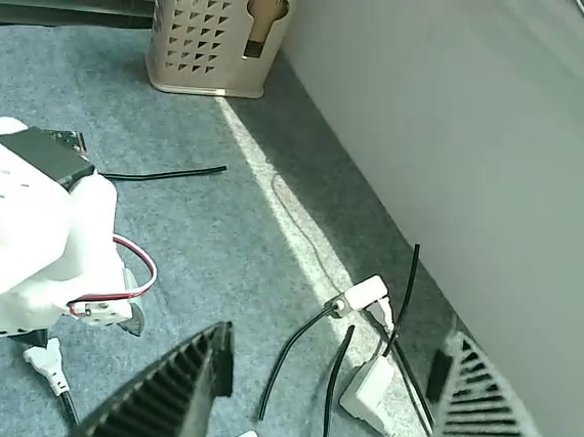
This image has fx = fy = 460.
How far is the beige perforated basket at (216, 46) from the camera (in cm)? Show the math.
Real size ~ 14.4 cm
Edges: (149, 49), (279, 49)
Apparent size = 279 - 149 = 130 px
Depth = focal length * real size / apparent size = 460 * 14.4 / 130 = 51.0 cm
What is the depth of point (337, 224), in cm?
50.7
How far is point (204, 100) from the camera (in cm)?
54.4
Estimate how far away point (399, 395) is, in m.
0.418
